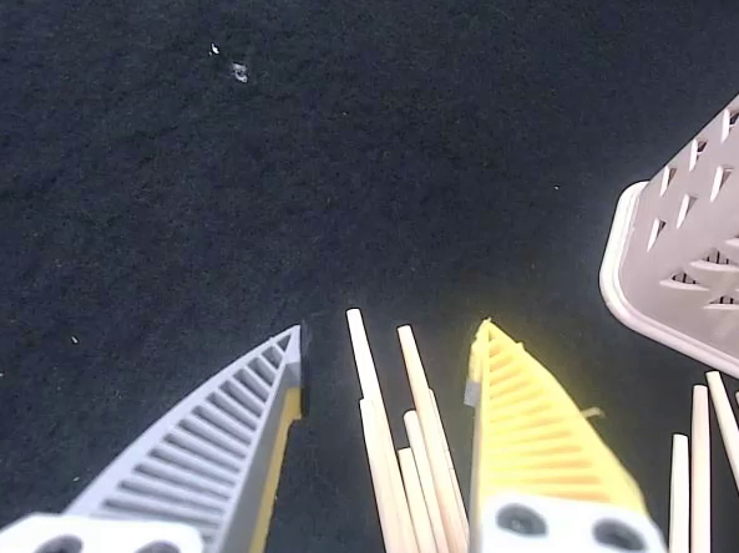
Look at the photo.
The nearer to the camera, of pixel (274, 80) and pixel (491, 480), is pixel (491, 480).
The nearer to the camera, of pixel (111, 258) and pixel (693, 96), is pixel (111, 258).
The nearer to the camera, of pixel (703, 19) and pixel (415, 140), is pixel (415, 140).
